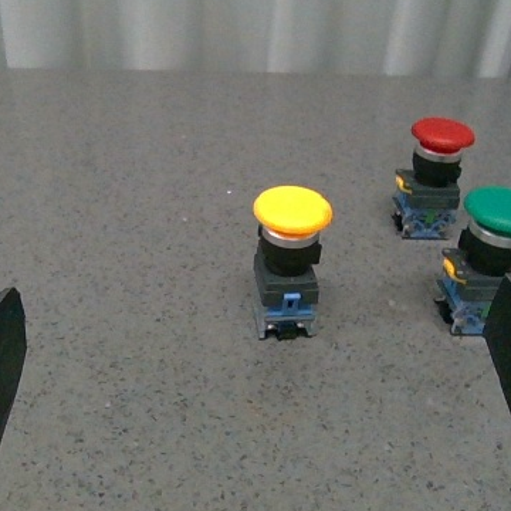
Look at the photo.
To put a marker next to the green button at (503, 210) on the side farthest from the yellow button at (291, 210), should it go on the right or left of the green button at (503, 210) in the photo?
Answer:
right
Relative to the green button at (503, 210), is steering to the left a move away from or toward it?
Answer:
away from
